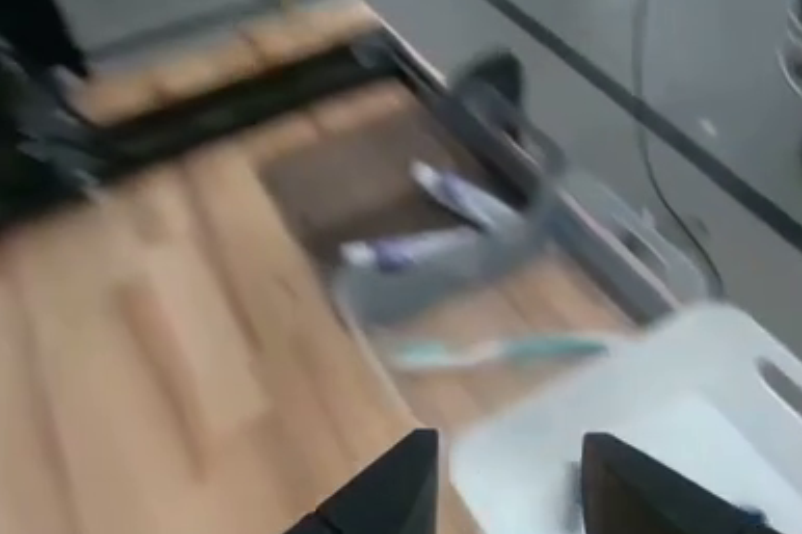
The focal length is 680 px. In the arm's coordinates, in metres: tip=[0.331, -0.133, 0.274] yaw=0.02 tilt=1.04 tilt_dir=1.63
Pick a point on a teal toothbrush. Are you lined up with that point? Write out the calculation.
Teal toothbrush: at (487, 352)
Where the gripper would land if it went straight down: below the image
Error right in the image ≈ -0.009 m
Error up in the image ≈ 0.236 m
Image right, in the arm's axes = (cos(yaw), sin(yaw)) = (cos(0.02), sin(0.02)) = (1.000, 0.020)
Image up, in the arm's axes = (-sin(yaw), cos(yaw)) = (-0.020, 1.000)
Move = error right * image right + error up * image up = -0.009 * (1.000, 0.020) + 0.236 * (-0.020, 1.000) = (-0.014, 0.236) m
Goal = tip + move = (0.331, -0.133) + (-0.014, 0.236) = (0.317, 0.103) m
Length of the move = sqrt((-0.014)^2 + 0.236^2) = 0.236 m
Lined up (within 0.02 m)? 0.236 >= 0.02, so no
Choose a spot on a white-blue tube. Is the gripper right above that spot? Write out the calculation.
White-blue tube: at (466, 198)
Where the gripper would land if it went straight down: below the image
Error right in the image ≈ -0.022 m
Error up in the image ≈ 0.373 m
Image right, in the arm's axes = (cos(yaw), sin(yaw)) = (cos(0.02), sin(0.02)) = (1.000, 0.020)
Image up, in the arm's axes = (-sin(yaw), cos(yaw)) = (-0.020, 1.000)
Move = error right * image right + error up * image up = -0.022 * (1.000, 0.020) + 0.373 * (-0.020, 1.000) = (-0.029, 0.373) m
Goal = tip + move = (0.331, -0.133) + (-0.029, 0.373) = (0.302, 0.240) m
Length of the move = sqrt((-0.029)^2 + 0.373^2) = 0.374 m
Lined up (within 0.02 m)? 0.374 >= 0.02, so no
